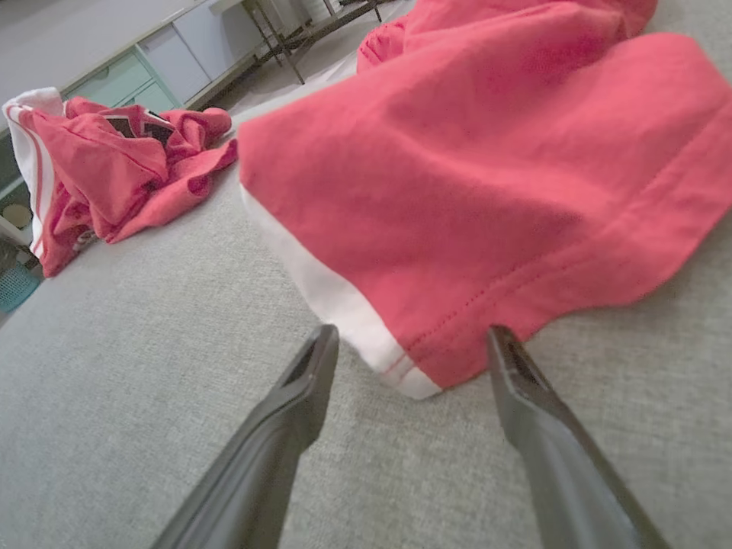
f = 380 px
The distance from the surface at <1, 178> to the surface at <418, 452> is 236.3 cm.
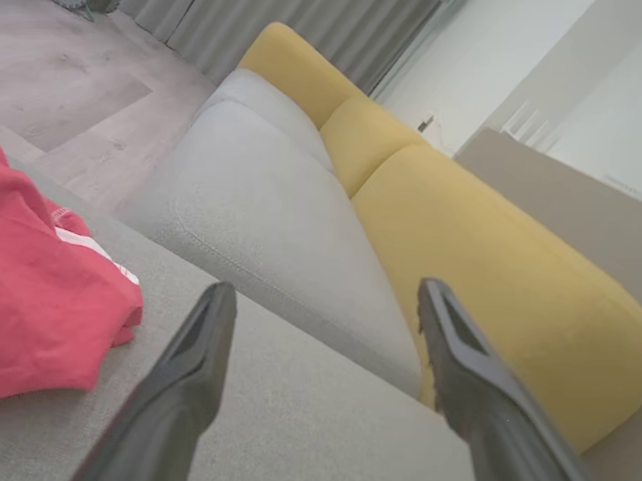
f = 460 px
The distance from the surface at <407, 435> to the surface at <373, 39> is 352.8 cm.
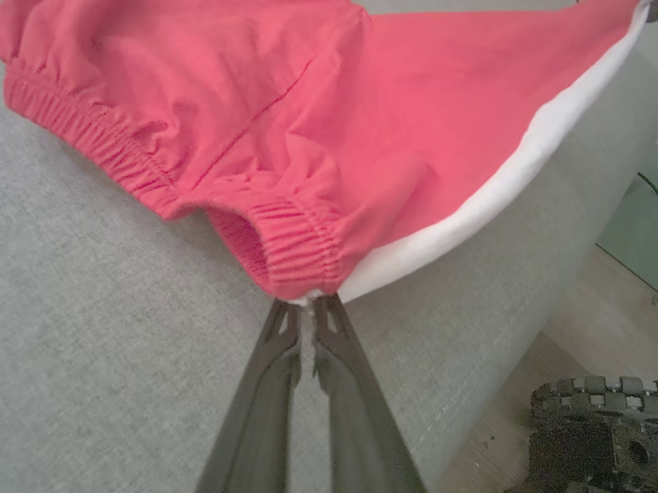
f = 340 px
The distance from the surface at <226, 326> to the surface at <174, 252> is 4.1 cm.
